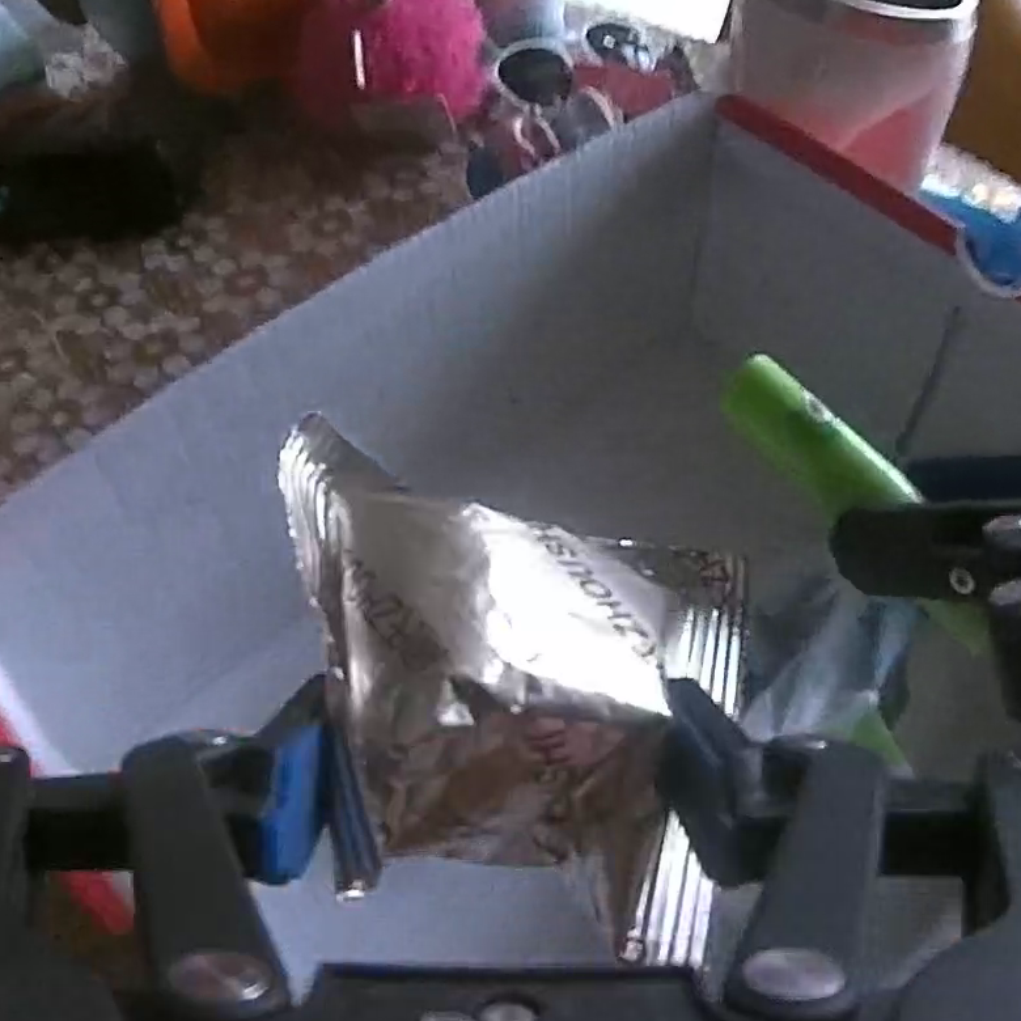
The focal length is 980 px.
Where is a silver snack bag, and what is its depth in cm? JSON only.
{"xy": [499, 657], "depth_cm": 13.2}
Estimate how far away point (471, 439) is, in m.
0.31
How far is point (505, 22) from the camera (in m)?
0.48
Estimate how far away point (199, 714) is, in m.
0.27
